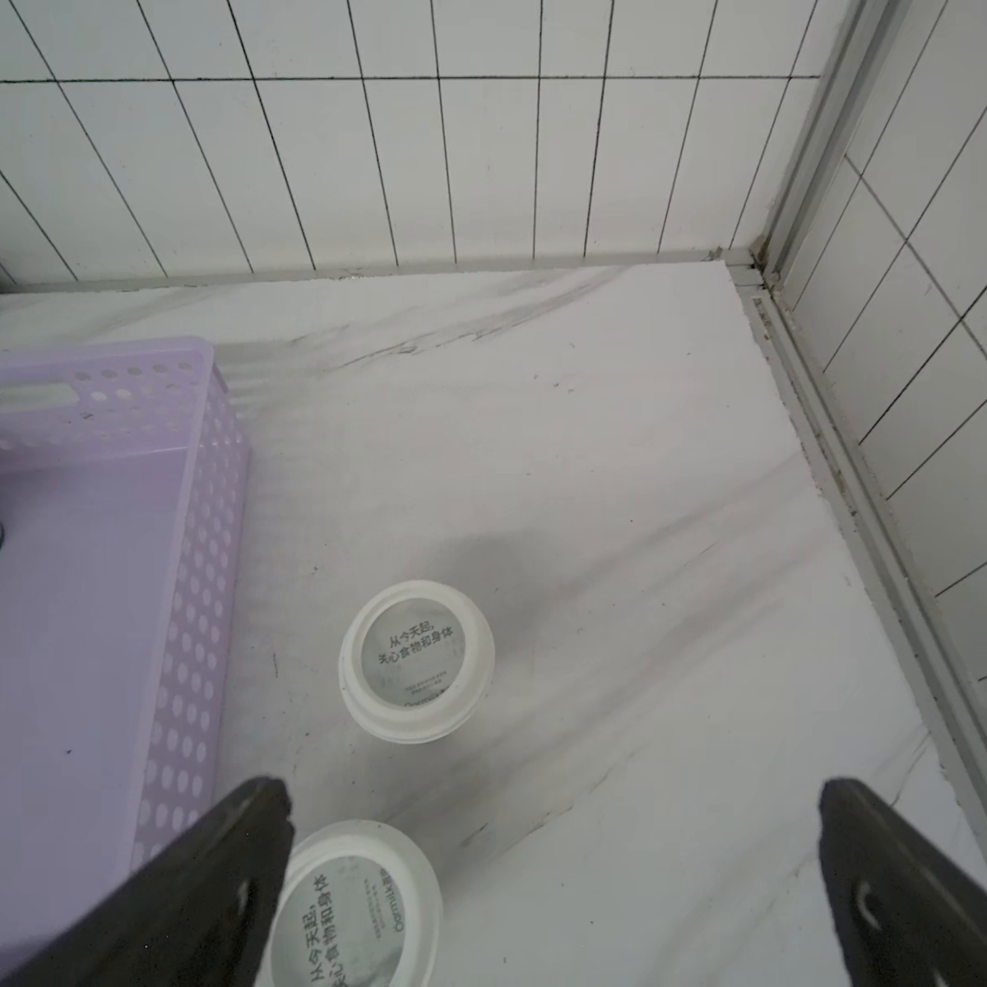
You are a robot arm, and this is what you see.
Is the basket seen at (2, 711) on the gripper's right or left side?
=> Left
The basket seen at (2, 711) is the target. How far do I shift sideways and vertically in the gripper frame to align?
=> Left: 12.0 inches, then down: 5.8 inches
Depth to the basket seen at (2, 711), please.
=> 12.0 inches
